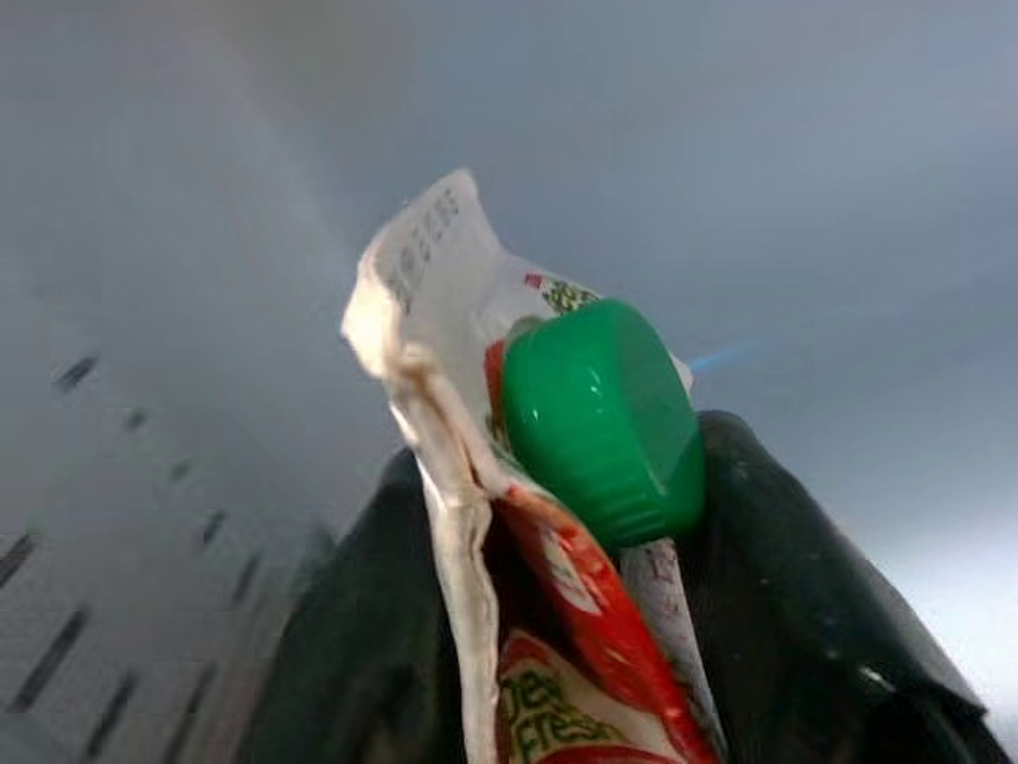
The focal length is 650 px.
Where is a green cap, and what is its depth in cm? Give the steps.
Location: (602, 428)
Edge pixels: (558, 318), (646, 540)
Apparent size = √((646 − 558)² + (540 − 318)²) = 239 px
Physical size ≈ 2.7 cm
Distance from the camera = focal length × physical size ÷ apparent size = 650 × 2.7 ÷ 239 = 7.3 cm
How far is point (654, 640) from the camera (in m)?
0.068
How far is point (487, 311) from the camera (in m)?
0.086
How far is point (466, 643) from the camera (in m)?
0.062
